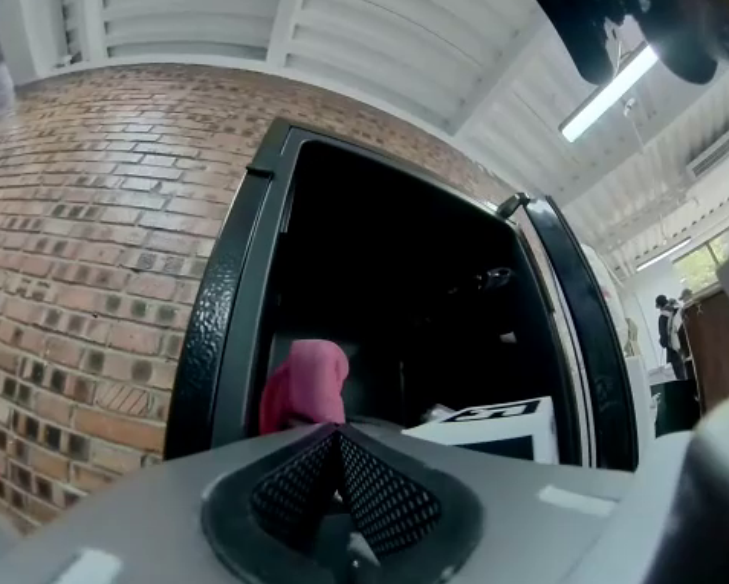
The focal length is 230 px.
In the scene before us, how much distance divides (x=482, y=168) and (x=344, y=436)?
6.871 ft

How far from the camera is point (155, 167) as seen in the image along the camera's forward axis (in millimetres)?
491

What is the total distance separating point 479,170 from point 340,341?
1773mm

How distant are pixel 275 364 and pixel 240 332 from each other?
0.315 metres

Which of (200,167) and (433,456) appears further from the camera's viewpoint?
(200,167)

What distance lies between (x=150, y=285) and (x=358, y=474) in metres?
0.553

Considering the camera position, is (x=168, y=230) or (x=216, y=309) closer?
(x=216, y=309)

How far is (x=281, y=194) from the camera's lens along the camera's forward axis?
0.151 metres

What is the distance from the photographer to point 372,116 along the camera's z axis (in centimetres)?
119.9

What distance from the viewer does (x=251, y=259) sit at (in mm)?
118

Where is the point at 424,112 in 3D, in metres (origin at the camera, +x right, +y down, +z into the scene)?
(0.514, -1.469, 1.649)

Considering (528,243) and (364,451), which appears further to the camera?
(528,243)

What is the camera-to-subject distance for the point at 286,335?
1.349 ft

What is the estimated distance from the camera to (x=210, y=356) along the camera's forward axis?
8.7 centimetres

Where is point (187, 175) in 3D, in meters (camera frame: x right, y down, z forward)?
(-0.505, -0.359, 0.529)

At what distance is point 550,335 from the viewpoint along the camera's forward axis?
0.800 ft

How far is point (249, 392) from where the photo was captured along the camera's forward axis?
8.9cm

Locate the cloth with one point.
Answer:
(304, 382)
